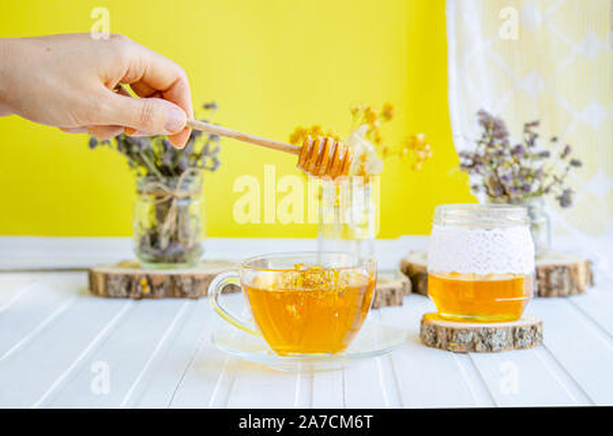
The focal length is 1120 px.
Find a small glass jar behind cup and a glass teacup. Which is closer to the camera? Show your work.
Small glass jar behind cup: at (481, 262), depth: about 83.3 cm
Glass teacup: at (303, 299), depth: about 75.7 cm
Compare the depths: 75.7 < 83.3
Answer: glass teacup
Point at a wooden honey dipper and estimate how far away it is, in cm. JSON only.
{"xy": [308, 153], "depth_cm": 80.5}
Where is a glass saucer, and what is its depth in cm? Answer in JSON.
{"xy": [313, 363], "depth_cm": 77.8}
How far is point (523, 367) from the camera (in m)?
0.808
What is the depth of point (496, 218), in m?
0.843
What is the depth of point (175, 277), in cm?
108.1
